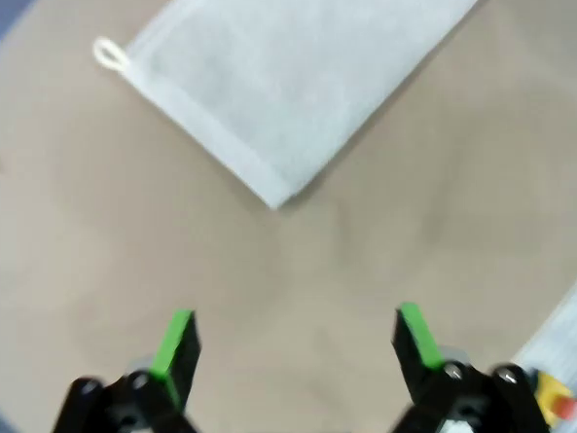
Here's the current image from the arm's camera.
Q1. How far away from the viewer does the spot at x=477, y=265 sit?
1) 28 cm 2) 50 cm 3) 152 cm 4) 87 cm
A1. 1

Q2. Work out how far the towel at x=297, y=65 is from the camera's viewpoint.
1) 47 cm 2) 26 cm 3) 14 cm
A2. 2

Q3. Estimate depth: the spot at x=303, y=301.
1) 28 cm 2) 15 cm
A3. 1

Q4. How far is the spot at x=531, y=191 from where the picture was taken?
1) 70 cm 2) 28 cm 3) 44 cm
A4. 2

